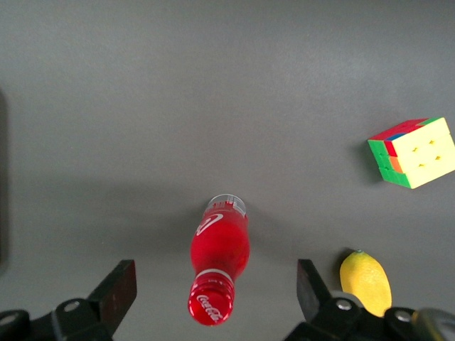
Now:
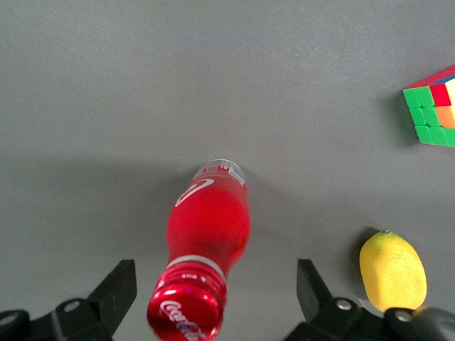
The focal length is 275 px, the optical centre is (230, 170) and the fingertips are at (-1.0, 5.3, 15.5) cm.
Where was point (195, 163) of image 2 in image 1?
[205, 196]
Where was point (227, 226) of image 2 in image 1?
[234, 249]
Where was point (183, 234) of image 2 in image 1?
[204, 254]
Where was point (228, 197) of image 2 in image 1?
[233, 227]
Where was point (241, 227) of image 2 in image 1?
[243, 249]
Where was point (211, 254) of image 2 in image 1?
[224, 268]
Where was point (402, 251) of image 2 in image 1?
[370, 267]
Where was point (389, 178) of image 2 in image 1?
[361, 208]
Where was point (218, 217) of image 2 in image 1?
[227, 243]
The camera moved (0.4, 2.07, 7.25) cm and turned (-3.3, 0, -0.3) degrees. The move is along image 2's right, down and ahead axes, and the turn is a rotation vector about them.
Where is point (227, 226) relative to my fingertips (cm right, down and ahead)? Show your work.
In image 1: (234, 249)
Lens distortion: small
Without the rotation = (234, 249) rotated by (3.3, 0, 0.3) degrees = (234, 232)
Disparity in x = 234 - 227 = 7 px, too small to triangulate
Depth by eye ≈ 14.7 cm
Right of the camera = (x - centre x) × depth / focal length = (227 - 230) × 14.7 / 275 = -0.2 cm
Down from the camera = (y - centre y) × depth / focal length = (226 - 170) × 14.7 / 275 = 3.0 cm
From the fingertips = (right, down, depth) - fingertips = (-0.2, 3.0, 14.7) - (-1.0, 5.3, 15.5) = (0.8, -2.3, -0.8) cm
If I closed now, would that point be between the fingertips? no
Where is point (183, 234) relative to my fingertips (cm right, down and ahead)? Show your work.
In image 1: (204, 254)
Lens distortion: small
Without the rotation = (204, 254) rotated by (3.3, 0, 0.3) degrees = (204, 237)
Disparity in x = 204 - 183 = 21 px
Pixels from centre = 204 - 230 = -26 px
Depth = (focal length × move right - pixels from centre × move ahead) / disparity = (275 × 0.4 - (-26) × 7.25) / 21 = (110 - (-188.5)) / 21 = 298.5 / 21 = 14.2 cm
Right of the camera = (x - centre x) × depth / focal length = (183 - 230) × 14.2 / 275 = -2.4 cm
Down from the camera = (y - centre y) × depth / focal length = (234 - 170) × 14.2 / 275 = 3.3 cm
From the fingertips = (right, down, depth) - fingertips = (-2.4, 3.3, 14.2) - (-1.0, 5.3, 15.5) = (-1.4, -2.0, -1.3) cm
If I closed now, would that point be between the fingertips? no
